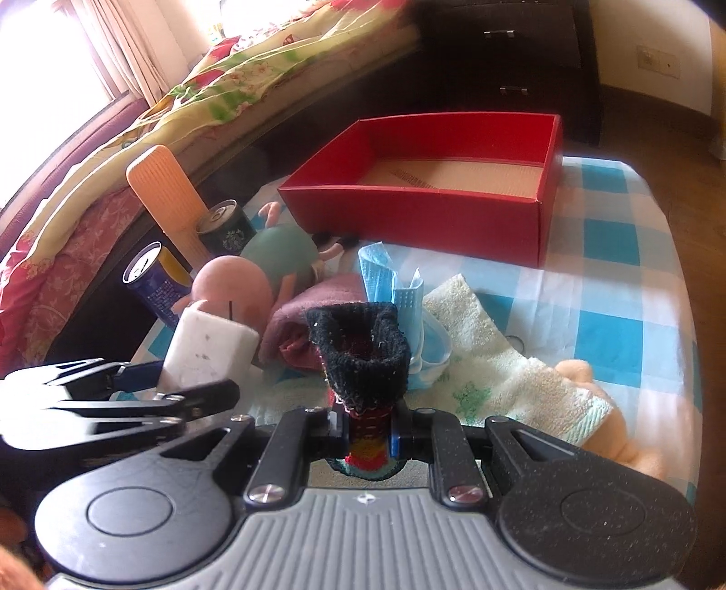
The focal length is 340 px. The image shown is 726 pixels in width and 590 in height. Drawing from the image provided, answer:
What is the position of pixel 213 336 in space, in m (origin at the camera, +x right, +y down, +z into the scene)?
(-0.101, 0.014, 0.209)

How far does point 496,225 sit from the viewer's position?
0.802 ft

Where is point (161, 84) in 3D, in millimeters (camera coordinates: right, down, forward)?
(-1695, -1915, 1933)

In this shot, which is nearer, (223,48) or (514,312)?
(514,312)

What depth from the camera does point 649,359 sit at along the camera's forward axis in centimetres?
17.4

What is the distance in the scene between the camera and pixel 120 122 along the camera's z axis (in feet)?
5.949

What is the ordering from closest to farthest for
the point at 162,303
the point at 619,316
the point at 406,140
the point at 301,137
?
1. the point at 619,316
2. the point at 162,303
3. the point at 406,140
4. the point at 301,137

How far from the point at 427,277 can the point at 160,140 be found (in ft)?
1.676

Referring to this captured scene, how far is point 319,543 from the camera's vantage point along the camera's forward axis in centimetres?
4.4

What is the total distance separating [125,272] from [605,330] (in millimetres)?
428

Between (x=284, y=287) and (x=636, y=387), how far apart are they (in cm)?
28.5

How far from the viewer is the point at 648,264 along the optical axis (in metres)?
0.213

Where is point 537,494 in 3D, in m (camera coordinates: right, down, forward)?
(0.033, 0.034, 0.052)

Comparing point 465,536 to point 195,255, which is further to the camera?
point 195,255

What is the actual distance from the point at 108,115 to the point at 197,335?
300.9 cm

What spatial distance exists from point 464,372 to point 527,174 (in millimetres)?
257

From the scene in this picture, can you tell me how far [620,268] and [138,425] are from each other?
1.131ft

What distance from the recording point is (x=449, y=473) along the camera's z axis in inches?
2.50

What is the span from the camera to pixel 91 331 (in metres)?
0.445

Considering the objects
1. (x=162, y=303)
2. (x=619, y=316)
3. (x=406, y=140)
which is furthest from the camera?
(x=406, y=140)

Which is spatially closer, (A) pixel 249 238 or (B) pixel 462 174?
(A) pixel 249 238

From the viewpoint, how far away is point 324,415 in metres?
0.100

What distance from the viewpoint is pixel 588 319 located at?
8.38 inches
